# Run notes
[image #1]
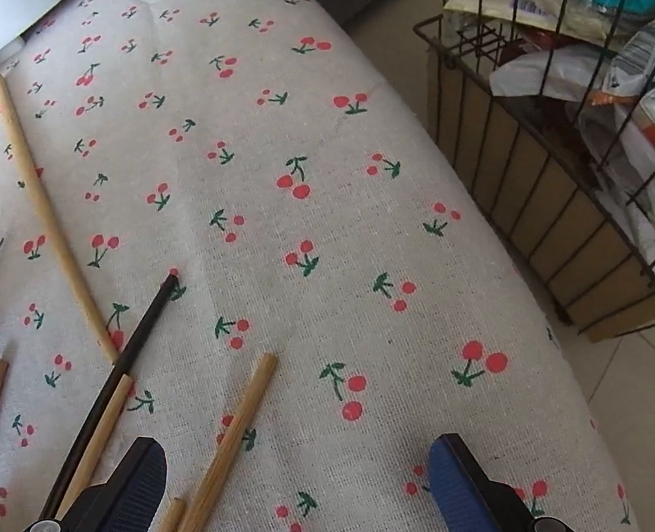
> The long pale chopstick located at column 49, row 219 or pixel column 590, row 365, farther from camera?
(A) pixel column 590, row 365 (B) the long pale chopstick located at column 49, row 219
(A) pixel column 590, row 365
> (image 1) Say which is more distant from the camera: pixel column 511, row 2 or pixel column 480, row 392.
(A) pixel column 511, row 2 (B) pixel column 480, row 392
(A) pixel column 511, row 2
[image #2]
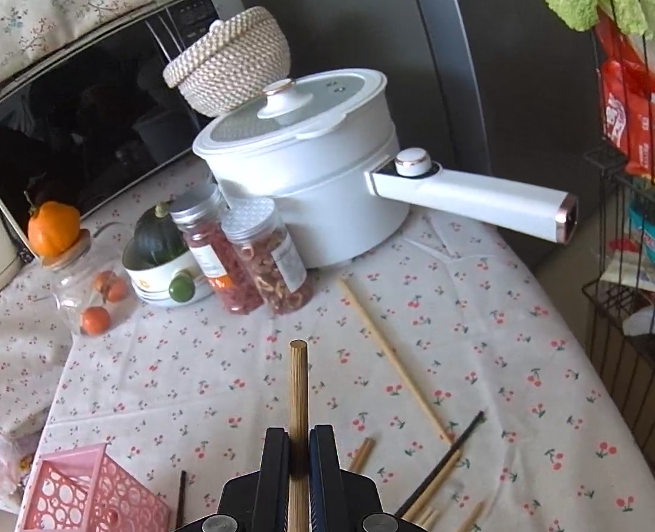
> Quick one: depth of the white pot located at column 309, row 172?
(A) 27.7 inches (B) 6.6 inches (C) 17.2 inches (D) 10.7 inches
(C) 17.2 inches
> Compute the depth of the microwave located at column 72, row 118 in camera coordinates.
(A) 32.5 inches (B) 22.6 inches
(B) 22.6 inches
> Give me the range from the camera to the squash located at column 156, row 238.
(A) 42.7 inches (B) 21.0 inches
(B) 21.0 inches
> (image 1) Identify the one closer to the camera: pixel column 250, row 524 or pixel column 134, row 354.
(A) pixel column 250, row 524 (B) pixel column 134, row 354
(A) pixel column 250, row 524
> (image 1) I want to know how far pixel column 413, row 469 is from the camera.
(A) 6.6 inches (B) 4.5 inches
(B) 4.5 inches
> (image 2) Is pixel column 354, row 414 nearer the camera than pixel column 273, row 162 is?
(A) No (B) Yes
(B) Yes
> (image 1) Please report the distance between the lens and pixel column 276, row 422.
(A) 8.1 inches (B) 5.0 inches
(B) 5.0 inches
